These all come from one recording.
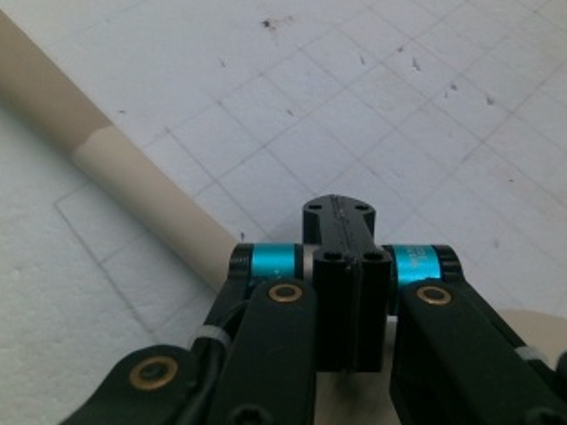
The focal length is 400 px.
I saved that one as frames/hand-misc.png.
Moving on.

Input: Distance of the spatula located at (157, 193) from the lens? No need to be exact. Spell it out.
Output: Eleven centimetres
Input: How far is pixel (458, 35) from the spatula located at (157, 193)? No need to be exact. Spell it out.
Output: Thirteen centimetres
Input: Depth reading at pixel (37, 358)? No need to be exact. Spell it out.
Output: Ten centimetres
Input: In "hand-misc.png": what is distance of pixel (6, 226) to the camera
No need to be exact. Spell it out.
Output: Eleven centimetres
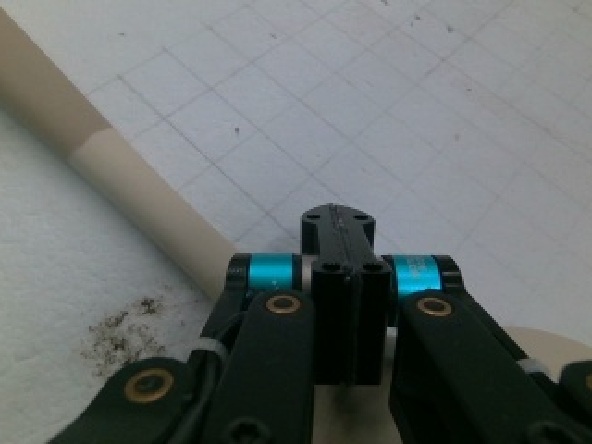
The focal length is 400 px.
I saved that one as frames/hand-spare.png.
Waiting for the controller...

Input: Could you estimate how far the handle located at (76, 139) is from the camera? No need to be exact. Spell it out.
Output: Eleven centimetres
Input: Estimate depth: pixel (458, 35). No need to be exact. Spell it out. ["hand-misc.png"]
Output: Sixteen centimetres
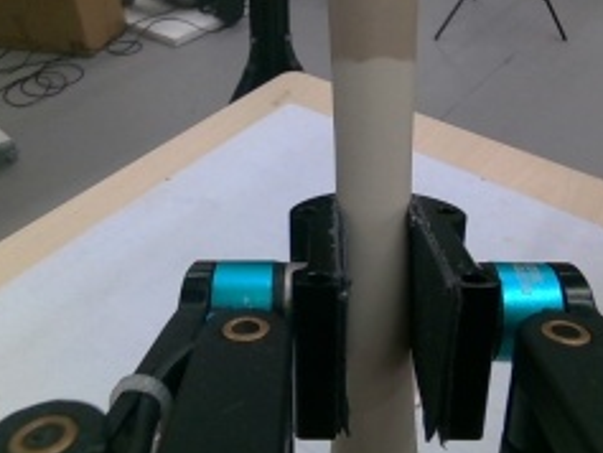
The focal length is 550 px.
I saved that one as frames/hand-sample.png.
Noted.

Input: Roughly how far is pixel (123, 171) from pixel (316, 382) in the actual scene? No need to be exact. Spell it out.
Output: Fifty-five centimetres
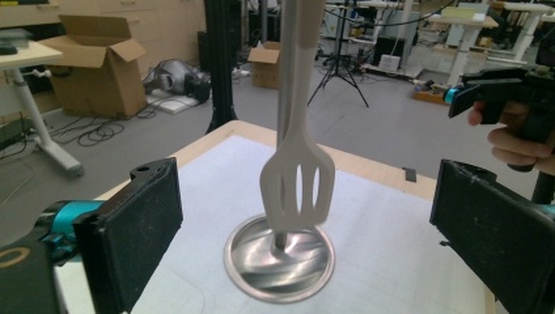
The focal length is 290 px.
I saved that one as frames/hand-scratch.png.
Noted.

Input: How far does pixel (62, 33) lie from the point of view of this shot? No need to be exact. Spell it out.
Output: Two hundred eleven centimetres
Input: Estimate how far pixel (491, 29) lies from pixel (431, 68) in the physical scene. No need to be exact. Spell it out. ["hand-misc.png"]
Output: Four centimetres
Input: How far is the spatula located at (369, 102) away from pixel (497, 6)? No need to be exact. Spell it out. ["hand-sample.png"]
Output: Two hundred eighty-nine centimetres
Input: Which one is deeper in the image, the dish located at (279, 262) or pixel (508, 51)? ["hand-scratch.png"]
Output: Pixel (508, 51)
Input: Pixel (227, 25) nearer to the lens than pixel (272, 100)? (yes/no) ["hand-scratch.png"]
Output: Yes
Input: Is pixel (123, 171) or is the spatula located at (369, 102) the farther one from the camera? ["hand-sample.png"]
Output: Pixel (123, 171)
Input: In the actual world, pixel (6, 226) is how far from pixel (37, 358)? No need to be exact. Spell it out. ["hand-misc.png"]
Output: Four centimetres
